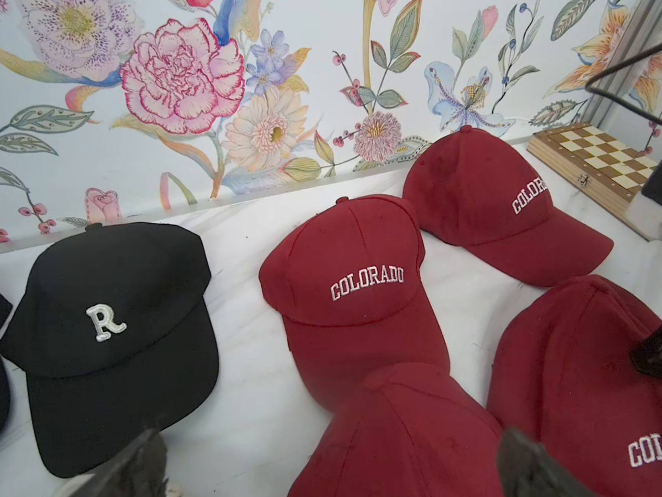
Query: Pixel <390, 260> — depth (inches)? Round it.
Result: approximately 13 inches
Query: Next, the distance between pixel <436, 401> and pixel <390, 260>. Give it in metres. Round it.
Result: approximately 0.13 metres
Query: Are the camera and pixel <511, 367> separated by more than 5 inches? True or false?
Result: true
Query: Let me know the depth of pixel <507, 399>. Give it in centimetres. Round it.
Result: approximately 29 centimetres
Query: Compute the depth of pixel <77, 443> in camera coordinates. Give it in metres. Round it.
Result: approximately 0.28 metres
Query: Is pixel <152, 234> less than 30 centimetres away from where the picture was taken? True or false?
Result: false
